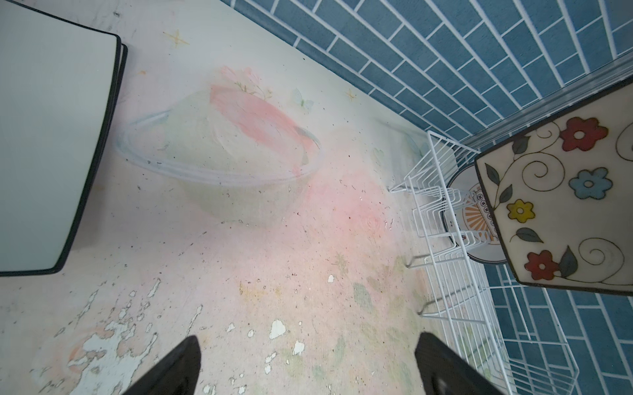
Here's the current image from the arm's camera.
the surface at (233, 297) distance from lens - 24.5 centimetres
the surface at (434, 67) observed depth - 50.1 centimetres
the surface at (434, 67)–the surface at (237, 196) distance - 52.4 centimetres
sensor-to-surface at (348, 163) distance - 41.6 centimetres
